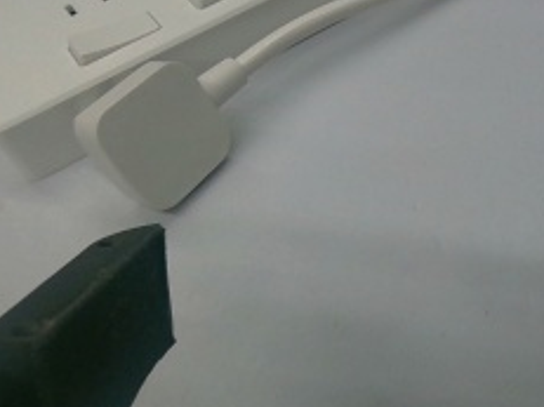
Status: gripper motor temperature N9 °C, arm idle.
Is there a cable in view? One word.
Yes
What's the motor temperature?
N9 °C
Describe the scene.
A white plug with rounded corners and a thick white cable rests against the side of a white power strip. They are on a pale, plain surface. A dark gripper finger reaches in from the lower left.
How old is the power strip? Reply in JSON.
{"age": null, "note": "can't tell from the photo"}
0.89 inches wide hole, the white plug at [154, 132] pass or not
nope
